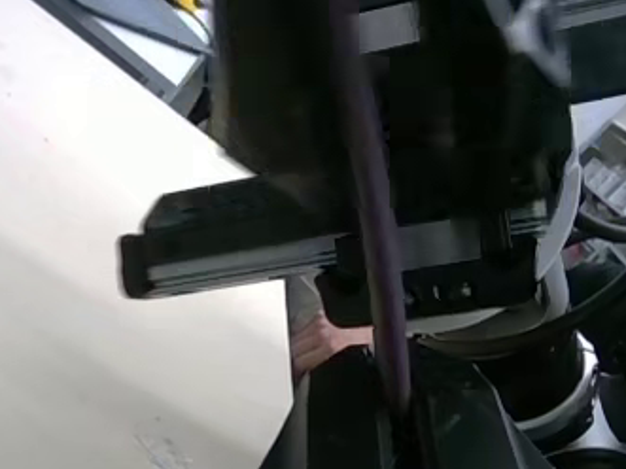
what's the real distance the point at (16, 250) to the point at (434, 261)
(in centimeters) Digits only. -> 23.8
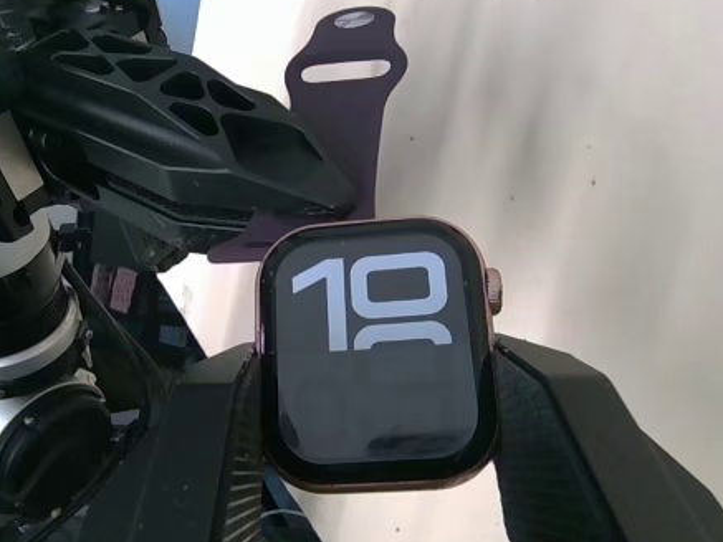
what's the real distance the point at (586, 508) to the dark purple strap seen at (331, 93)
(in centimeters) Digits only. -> 9.4
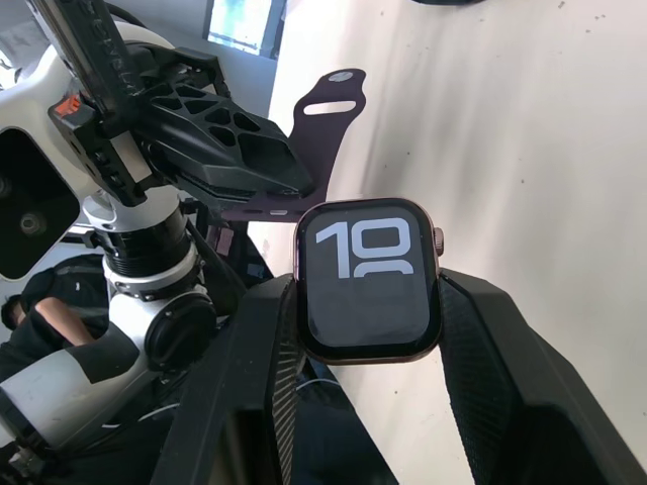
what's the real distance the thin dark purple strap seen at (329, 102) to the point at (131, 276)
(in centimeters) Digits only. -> 19.6
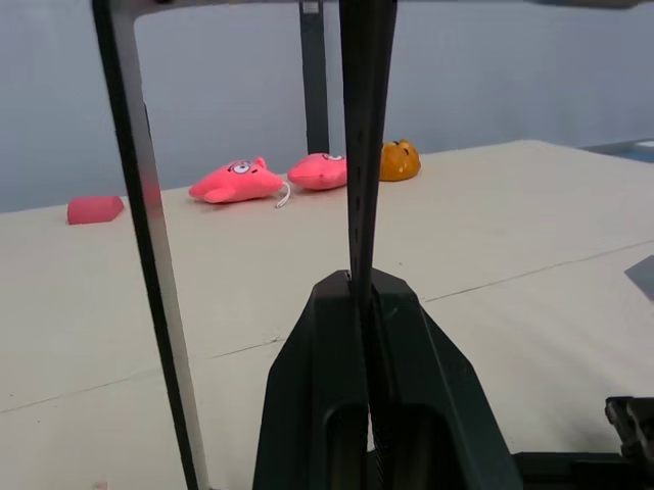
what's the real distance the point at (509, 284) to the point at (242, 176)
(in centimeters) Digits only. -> 32.8
